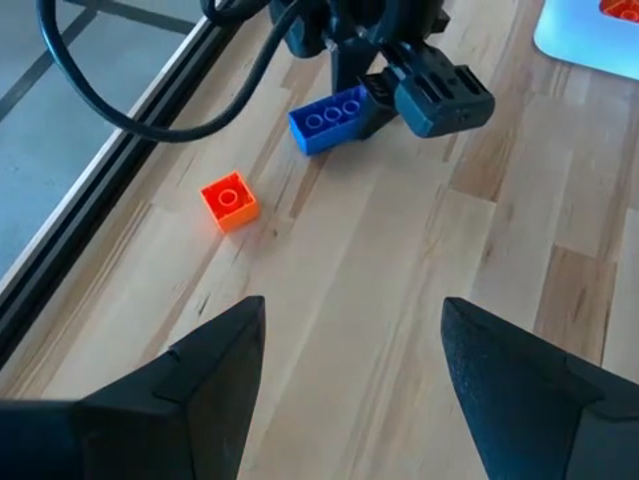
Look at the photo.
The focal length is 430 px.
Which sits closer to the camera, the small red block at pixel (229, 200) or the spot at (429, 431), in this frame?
spot at (429, 431)
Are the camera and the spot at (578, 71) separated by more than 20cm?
yes
